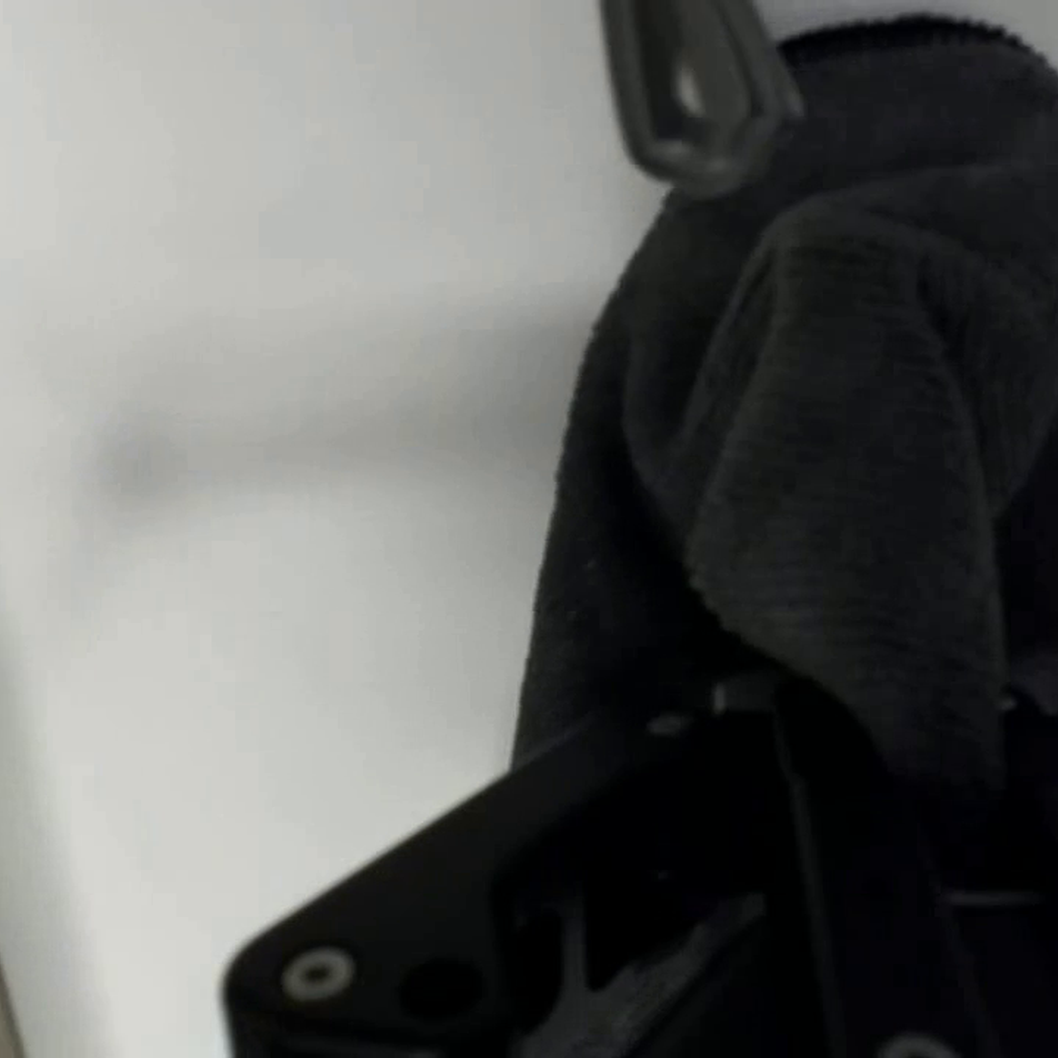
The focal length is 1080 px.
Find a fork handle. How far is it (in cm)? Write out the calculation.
Position in the image: (707, 96)
Edges: (615, 104), (791, 80)
Span in pixels = √((791 - 615)² + (104 - 80)²) = 178 px
Actual span ≈ 2.1 cm
Depth = focal length × actual span / span in pixels = 1080 × 2.1 / 178 = 12.7 cm
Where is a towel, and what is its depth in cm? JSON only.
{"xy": [855, 485], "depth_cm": 11.5}
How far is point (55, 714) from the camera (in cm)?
17.7
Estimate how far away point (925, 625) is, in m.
0.112
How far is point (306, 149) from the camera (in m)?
0.167
